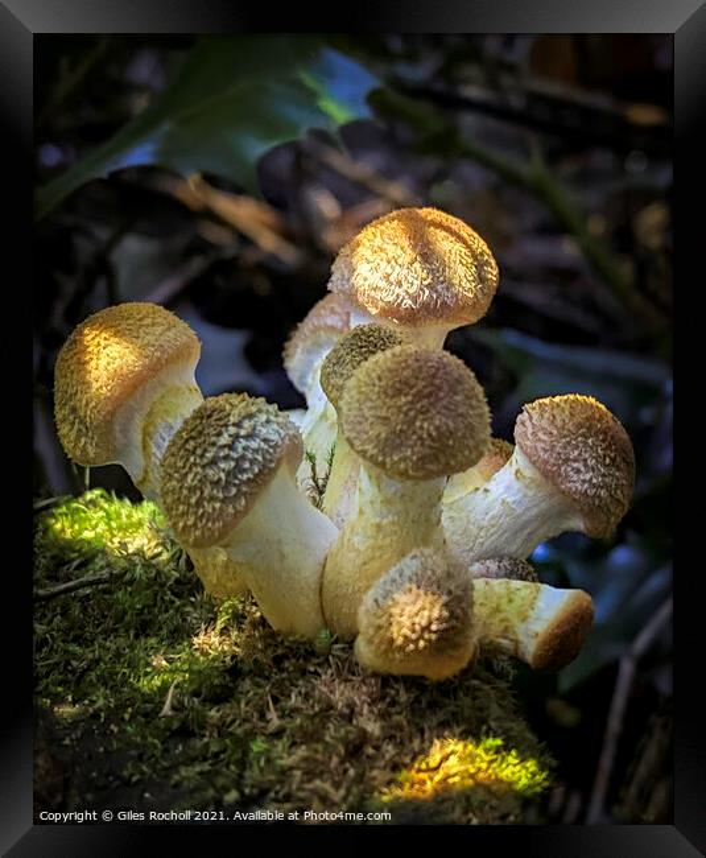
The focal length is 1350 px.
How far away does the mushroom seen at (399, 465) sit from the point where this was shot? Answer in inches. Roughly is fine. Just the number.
9
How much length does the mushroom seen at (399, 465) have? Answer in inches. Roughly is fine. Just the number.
2
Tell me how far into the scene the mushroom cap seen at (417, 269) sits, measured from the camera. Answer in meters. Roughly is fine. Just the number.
0.26
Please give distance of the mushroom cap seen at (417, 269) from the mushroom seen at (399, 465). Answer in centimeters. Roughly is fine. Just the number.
5
